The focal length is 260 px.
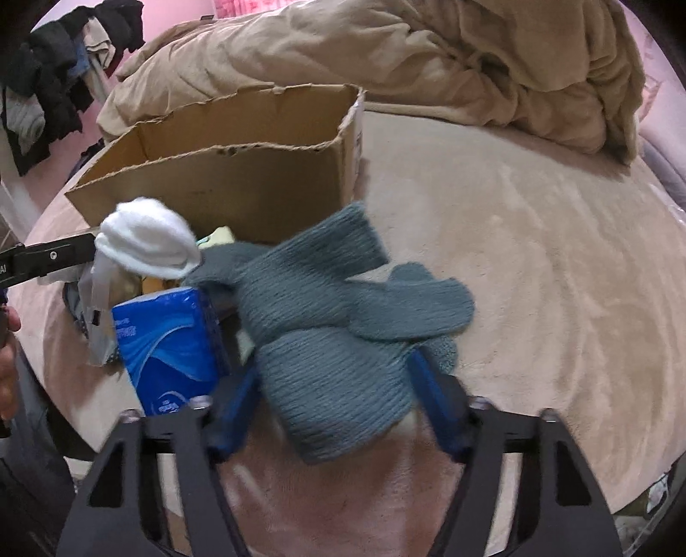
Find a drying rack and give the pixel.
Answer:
[51,69]

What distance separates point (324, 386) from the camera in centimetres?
8.8

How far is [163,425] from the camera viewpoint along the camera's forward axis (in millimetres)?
62

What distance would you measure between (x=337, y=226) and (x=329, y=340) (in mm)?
45

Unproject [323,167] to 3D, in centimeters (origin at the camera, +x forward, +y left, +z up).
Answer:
(11.0, 0.7, 5.0)

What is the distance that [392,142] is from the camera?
0.25m

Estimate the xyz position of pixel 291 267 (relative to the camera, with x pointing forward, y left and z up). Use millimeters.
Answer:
(107, 19, 6)

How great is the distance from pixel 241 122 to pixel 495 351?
264mm

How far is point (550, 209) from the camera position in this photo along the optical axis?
0.590 ft

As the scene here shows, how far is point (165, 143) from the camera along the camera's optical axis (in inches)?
8.46

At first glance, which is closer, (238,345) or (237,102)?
(238,345)

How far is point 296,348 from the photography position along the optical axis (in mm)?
96

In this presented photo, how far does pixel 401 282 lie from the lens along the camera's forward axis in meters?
0.13

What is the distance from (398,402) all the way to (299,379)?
0.04 meters

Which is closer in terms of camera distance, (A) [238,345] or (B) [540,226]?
(A) [238,345]

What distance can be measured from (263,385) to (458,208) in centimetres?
17.6

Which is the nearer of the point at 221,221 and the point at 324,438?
the point at 324,438

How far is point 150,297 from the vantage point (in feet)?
0.31
